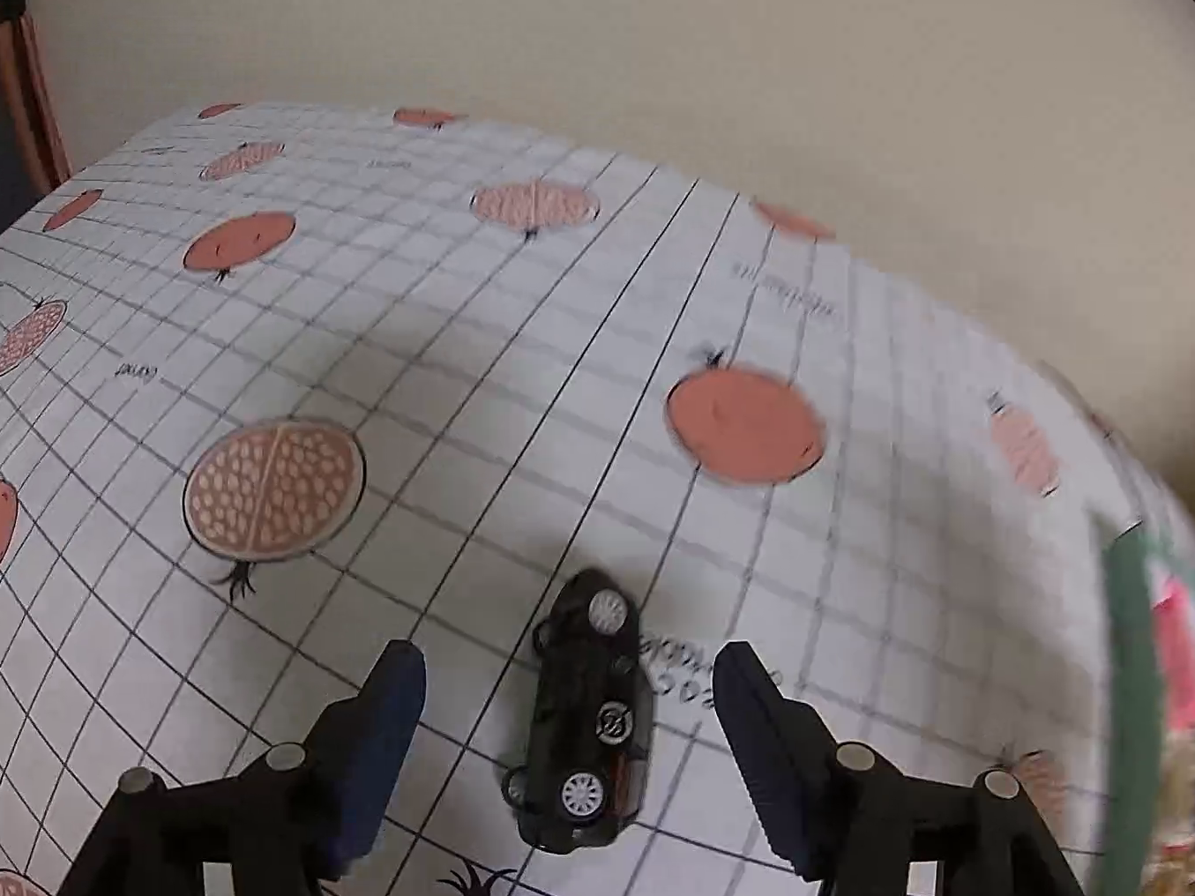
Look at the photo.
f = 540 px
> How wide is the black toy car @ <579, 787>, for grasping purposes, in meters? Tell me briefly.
The span of the black toy car @ <579, 787> from edge to edge is 0.029 meters.
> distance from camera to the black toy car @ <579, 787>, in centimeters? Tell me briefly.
Measured from the camera, the black toy car @ <579, 787> is 11.1 centimeters away.
